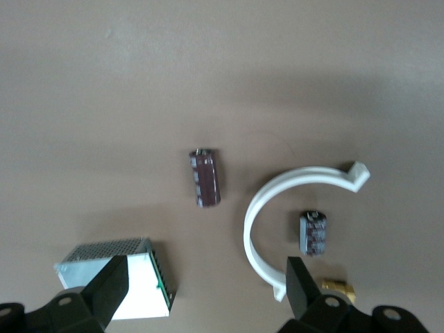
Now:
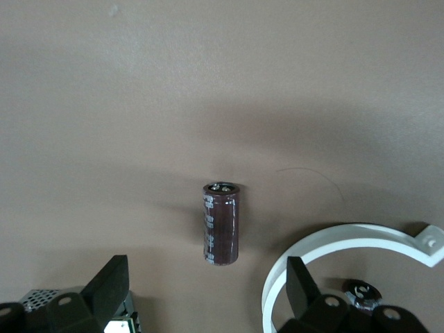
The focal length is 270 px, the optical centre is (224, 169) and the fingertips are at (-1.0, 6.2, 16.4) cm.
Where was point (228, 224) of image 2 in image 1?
[209, 178]
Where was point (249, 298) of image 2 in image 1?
[235, 231]
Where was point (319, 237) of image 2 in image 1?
[278, 180]
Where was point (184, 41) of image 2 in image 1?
[162, 49]
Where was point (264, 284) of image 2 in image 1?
[244, 219]
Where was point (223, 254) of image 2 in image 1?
[208, 199]
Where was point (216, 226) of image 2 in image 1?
[201, 180]
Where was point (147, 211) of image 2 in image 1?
[152, 177]
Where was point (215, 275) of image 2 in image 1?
[207, 217]
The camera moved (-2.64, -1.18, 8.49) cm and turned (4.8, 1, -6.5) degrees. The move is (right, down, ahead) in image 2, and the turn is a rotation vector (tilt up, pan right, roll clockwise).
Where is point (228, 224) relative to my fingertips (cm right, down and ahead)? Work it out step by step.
In image 1: (209, 178)
Lens distortion: small
Without the rotation = (209, 178) rotated by (-4.8, -1, 6.5) degrees = (202, 199)
Parallax in x = 202 - 228 = -26 px
Pixels from centre = 202 - 224 = -22 px
Depth = (focal length * move right - pixels from centre * move ahead) / parallax = (270 * (-2.64) - (-22) * 8.49) / (-26) = (-712.8 - (-186.78)) / (-26) = -526.02 / (-26) = 20.2 cm
Right of the camera = (x - centre x) * depth / focal length = (228 - 224) * 20.2 / 270 = 0.3 cm
Down from the camera = (y - centre y) * depth / focal length = (224 - 169) * 20.2 / 270 = 4.1 cm
From the fingertips = (right, down, depth) - fingertips = (0.3, 4.1, 20.2) - (-1.0, 6.2, 16.4) = (1.3, -2.1, 3.8) cm
If I closed now, would that point be between the fingertips? no
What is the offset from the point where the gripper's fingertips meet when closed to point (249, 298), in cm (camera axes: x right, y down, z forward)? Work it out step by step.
In image 1: (235, 231)
Lens distortion: small
Without the rotation = (235, 231) rotated by (-4.8, -1, 6.5) degrees = (222, 256)
Parallax in y = 256 - 298 = -42 px
Pixels from centre = 256 - 169 = 87 px
Depth = (focal length * move down - pixels from centre * move ahead) / parallax = (270 * (-1.18) - 87 * 8.49) / (-42) = (-318.6 - 738.63) / (-42) = -1057.23 / (-42) = 25.2 cm
Right of the camera ≈ 2.4 cm
Down from the camera ≈ 12.2 cm
From the fingertips = (right, down, depth) - fingertips = (2.4, 12.2, 25.2) - (-1.0, 6.2, 16.4) = (3.4, 6.0, 8.8) cm
If I closed now, would that point be between the fingertips? no
